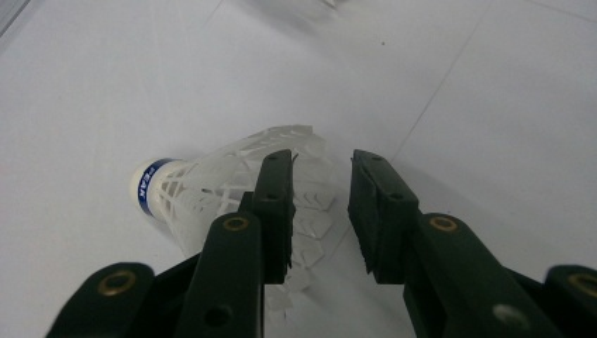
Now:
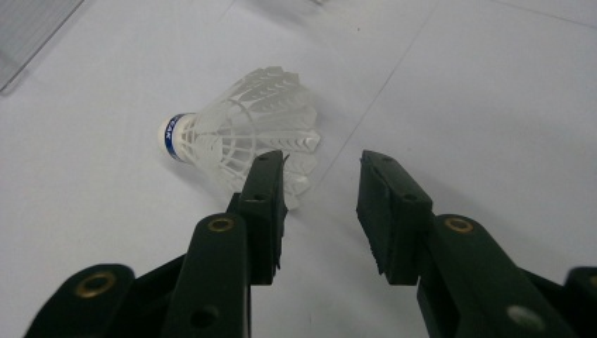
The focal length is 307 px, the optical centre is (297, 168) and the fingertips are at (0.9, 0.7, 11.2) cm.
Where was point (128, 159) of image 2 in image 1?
[99, 203]
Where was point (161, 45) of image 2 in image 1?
[135, 54]
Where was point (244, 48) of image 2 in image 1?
[237, 63]
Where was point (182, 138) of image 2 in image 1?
[161, 187]
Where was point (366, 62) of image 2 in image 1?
[394, 89]
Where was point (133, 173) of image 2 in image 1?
[104, 222]
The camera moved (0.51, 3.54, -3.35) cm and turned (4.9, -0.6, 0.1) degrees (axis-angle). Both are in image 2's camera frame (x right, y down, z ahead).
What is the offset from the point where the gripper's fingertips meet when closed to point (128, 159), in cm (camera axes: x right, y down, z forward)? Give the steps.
Same point in image 1: (99, 203)
Lens distortion: small
With the camera's turn undone = (99, 203) rotated by (-4.9, 0.6, -0.1) degrees = (101, 230)
Disparity in y = 230 - 159 = 71 px
Pixels from centre = 230 - 168 = 62 px
Depth = (focal length · move down - pixels from centre · move ahead) / disparity = (307 · 3.54 - 62 · (-3.35)) / 71 = (1086.78 - (-207.7)) / 71 = 1294.48 / 71 = 18.2 cm
Right of the camera = (x - centre x) · depth / focal length = (128 - 297) · 18.2 / 307 = -10.0 cm
Down from the camera = (y - centre y) · depth / focal length = (159 - 168) · 18.2 / 307 = -0.5 cm
From the fingertips = (right, down, depth) - fingertips = (-10.0, -0.5, 18.2) - (0.9, 0.7, 11.2) = (-10.9, -1.2, 7.0) cm
Between the fingers? no
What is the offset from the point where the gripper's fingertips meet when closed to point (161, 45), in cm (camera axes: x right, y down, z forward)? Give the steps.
Same point in image 1: (135, 54)
Lens distortion: small
With the camera's turn undone = (135, 54) rotated by (-4.9, 0.6, -0.1) degrees = (143, 84)
Disparity in y = 84 - 45 = 39 px
Pixels from centre = 84 - 168 = -84 px
Depth = (focal length · move down - pixels from centre · move ahead) / disparity = (307 · 3.54 - (-84) · (-3.35)) / 39 = (1086.78 - 281.4) / 39 = 805.38 / 39 = 20.7 cm
Right of the camera ≈ -9.3 cm
Down from the camera ≈ -8.4 cm
From the fingertips = (right, down, depth) - fingertips = (-9.3, -8.4, 20.7) - (0.9, 0.7, 11.2) = (-10.2, -9.1, 9.5) cm
Between the fingers? no
